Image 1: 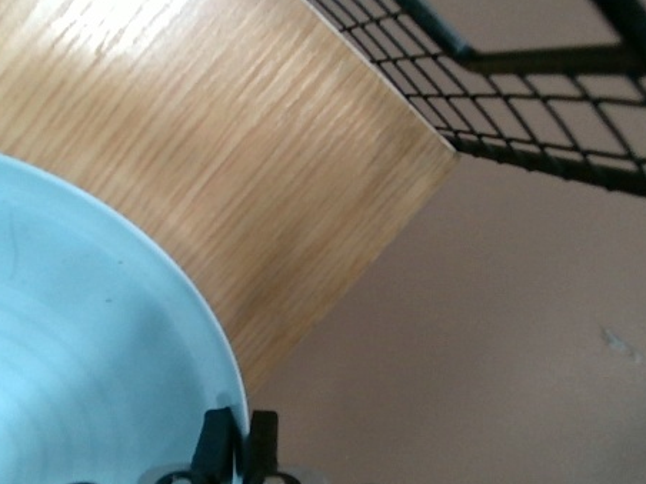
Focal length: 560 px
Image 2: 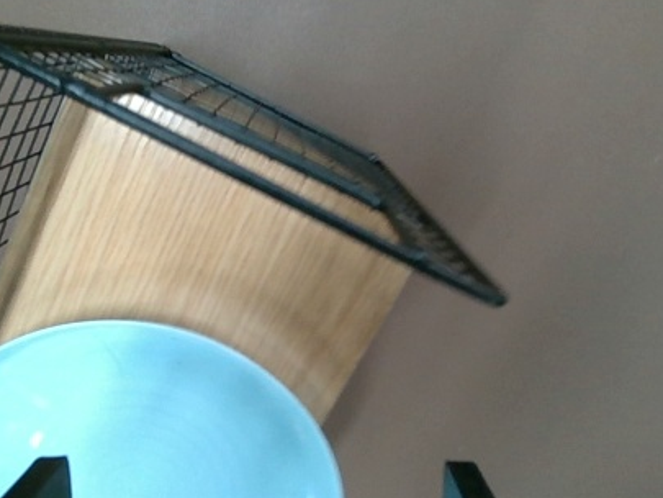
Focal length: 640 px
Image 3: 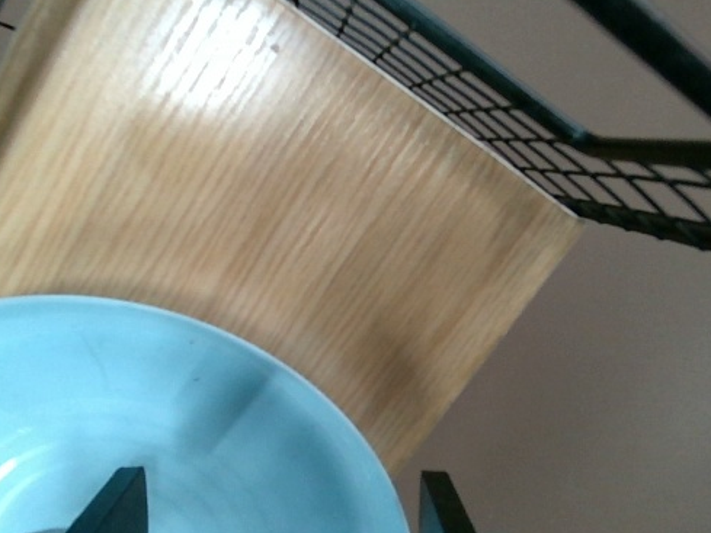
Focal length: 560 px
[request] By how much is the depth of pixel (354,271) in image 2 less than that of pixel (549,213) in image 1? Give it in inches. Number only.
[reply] 3.8
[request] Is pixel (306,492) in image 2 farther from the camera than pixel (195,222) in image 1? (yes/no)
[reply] yes
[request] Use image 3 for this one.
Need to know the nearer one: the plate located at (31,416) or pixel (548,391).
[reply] plate located at (31,416)
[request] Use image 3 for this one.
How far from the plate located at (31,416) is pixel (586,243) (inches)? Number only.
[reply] 11.7
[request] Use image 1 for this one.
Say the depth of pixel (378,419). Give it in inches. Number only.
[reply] 14.8
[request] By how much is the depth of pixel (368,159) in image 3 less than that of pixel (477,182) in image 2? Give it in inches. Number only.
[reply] 10.6
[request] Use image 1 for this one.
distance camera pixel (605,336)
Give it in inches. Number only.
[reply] 15.6
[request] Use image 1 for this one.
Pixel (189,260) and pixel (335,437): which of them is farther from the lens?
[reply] pixel (335,437)
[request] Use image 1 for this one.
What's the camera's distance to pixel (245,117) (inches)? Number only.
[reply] 5.8
